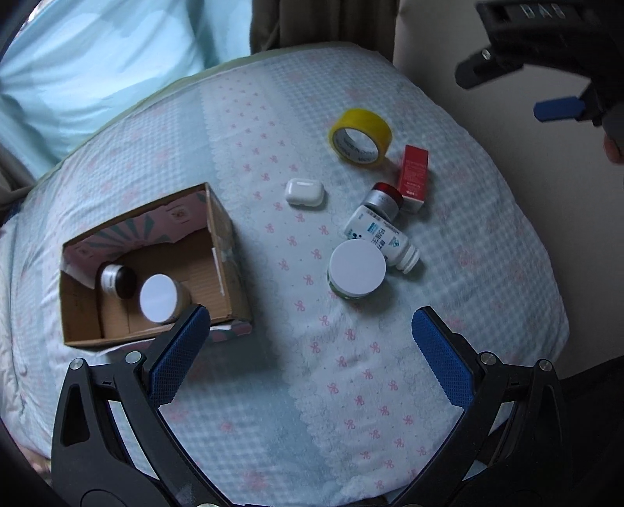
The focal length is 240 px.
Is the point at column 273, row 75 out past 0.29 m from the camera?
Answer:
yes
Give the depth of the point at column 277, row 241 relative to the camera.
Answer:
0.350 m
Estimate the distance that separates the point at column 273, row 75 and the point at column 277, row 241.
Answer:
0.446 m
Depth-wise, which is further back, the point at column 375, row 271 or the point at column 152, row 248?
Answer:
the point at column 152, row 248
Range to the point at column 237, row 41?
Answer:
0.656 m
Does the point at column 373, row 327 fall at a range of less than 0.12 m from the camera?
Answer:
no
